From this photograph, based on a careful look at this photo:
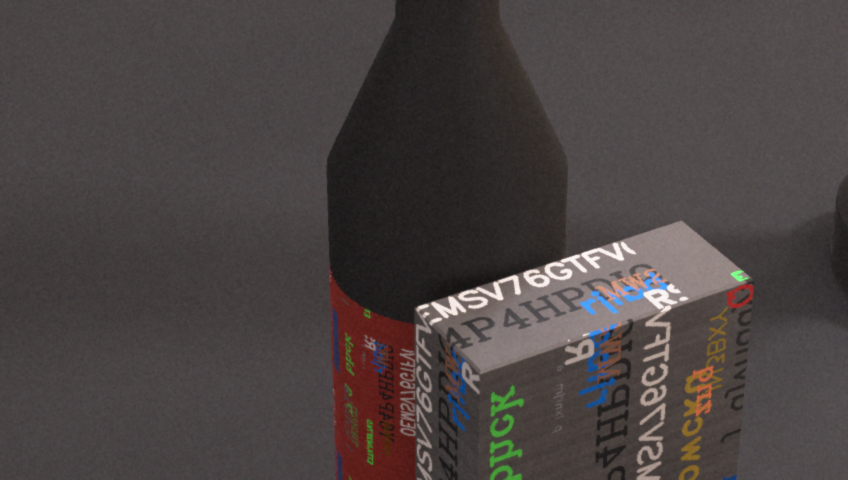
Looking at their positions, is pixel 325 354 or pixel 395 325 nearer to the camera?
pixel 395 325

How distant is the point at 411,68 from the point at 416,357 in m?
0.088

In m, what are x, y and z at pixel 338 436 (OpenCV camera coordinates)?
(-0.029, 0.066, 0.793)

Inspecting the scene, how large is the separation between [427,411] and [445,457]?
1.5 centimetres

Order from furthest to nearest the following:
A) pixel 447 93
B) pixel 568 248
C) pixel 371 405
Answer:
pixel 568 248, pixel 371 405, pixel 447 93

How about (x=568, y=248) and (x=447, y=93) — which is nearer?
(x=447, y=93)

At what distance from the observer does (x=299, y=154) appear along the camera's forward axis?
1111 mm

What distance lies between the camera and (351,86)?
116.5 centimetres

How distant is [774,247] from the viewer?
1.044 metres

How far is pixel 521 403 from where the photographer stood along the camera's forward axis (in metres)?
0.700

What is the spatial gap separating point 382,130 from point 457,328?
6.5 centimetres

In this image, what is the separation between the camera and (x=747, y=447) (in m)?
0.926

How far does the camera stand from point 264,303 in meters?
1.010

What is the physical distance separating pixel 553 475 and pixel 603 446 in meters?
0.018

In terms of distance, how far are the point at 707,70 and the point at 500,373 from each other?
0.517m

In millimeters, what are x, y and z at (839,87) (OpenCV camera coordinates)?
(203, -75, 1162)

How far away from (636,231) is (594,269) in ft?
1.081

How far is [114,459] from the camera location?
0.922m

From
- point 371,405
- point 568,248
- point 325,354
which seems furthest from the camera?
point 568,248

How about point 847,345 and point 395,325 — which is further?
point 847,345

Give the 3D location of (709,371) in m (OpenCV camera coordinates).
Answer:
(0.088, 0.041, 0.735)

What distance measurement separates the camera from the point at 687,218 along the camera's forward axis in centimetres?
106.4

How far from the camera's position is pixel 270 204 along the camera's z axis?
107.5cm
